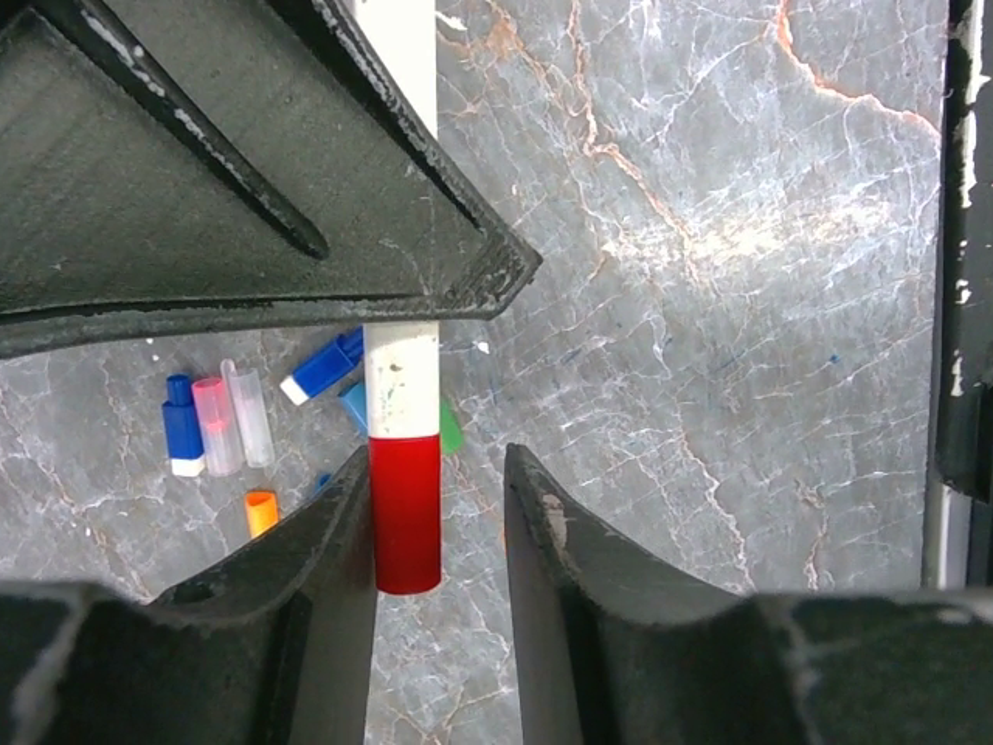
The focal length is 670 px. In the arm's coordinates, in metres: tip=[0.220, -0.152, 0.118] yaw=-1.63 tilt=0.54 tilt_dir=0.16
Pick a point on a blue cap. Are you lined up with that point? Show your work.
Blue cap: at (179, 407)
Going straight down, the gripper lands at: (443, 458)
Gap right in the image ≈ -0.117 m
Gap up in the image ≈ -0.032 m, after correcting for the viewing angle (in raw pixels, the point is above the landing spot)
Image right, in the arm's axes = (cos(yaw), sin(yaw)) = (cos(-1.63), sin(-1.63)) = (-0.059, -0.998)
Image up, in the arm's axes = (-sin(yaw), cos(yaw)) = (0.998, -0.059)
Move = gap right · image right + gap up · image up = -0.117 · (-0.059, -0.998) + (-0.032) · (0.998, -0.059) = (-0.025, 0.119) m
New position = tip + move = (0.220, -0.152) + (-0.025, 0.119) = (0.195, -0.033) m
Length of the move = √((-0.025)² + 0.119²) = 0.122 m
Lined up (within 0.02 m)? 0.122 ≥ 0.02, so no
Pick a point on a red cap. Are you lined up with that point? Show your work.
Red cap: at (402, 458)
Going straight down, the gripper lands at: (443, 458)
Gap right in the image ≈ -0.002 m
Gap up in the image ≈ 0.016 m
Image right, in the arm's axes = (cos(yaw), sin(yaw)) = (cos(-1.63), sin(-1.63)) = (-0.059, -0.998)
Image up, in the arm's axes = (-sin(yaw), cos(yaw)) = (0.998, -0.059)
Move = gap right · image right + gap up · image up = -0.002 · (-0.059, -0.998) + 0.016 · (0.998, -0.059) = (0.016, 0.001) m
New position = tip + move = (0.220, -0.152) + (0.016, 0.001) = (0.236, -0.151) m
Length of the move = √(0.016² + 0.001²) = 0.016 m
Lined up (within 0.02 m)? 0.016 < 0.02, so yes
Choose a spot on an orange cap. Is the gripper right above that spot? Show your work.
Orange cap: at (261, 500)
Going straight down, the gripper lands at: (443, 458)
Gap right in the image ≈ -0.092 m
Gap up in the image ≈ -0.077 m
Image right, in the arm's axes = (cos(yaw), sin(yaw)) = (cos(-1.63), sin(-1.63)) = (-0.059, -0.998)
Image up, in the arm's axes = (-sin(yaw), cos(yaw)) = (0.998, -0.059)
Move = gap right · image right + gap up · image up = -0.092 · (-0.059, -0.998) + (-0.077) · (0.998, -0.059) = (-0.071, 0.096) m
New position = tip + move = (0.220, -0.152) + (-0.071, 0.096) = (0.149, -0.056) m
Length of the move = √((-0.071)² + 0.096²) = 0.119 m
Lined up (within 0.02 m)? 0.119 ≥ 0.02, so no
